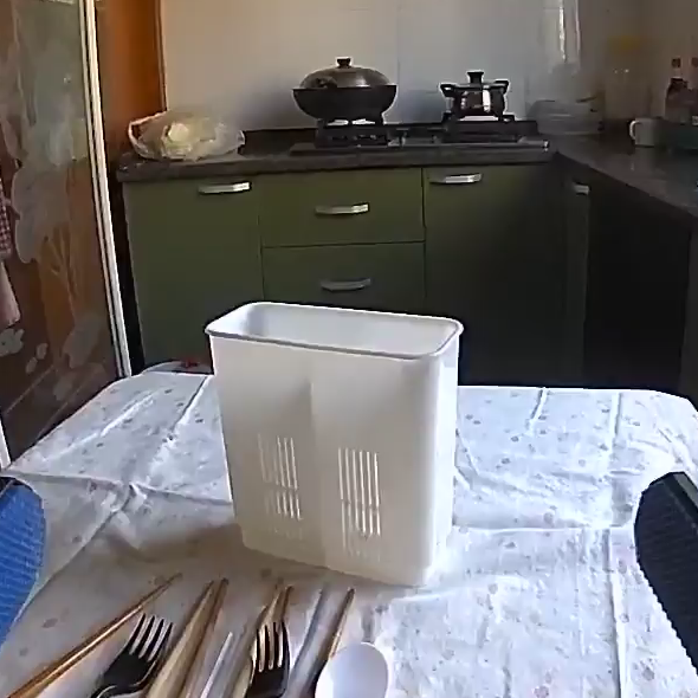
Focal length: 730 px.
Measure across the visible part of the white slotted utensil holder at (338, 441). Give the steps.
Real size ≈ 16.5 cm
Edge pixels: (321, 568), (334, 308)
Size in pixels = √((334 - 321)² + (568 - 308)²) = 260 px
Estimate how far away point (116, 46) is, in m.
2.12
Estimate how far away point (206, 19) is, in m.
2.44
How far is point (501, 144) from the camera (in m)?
2.01
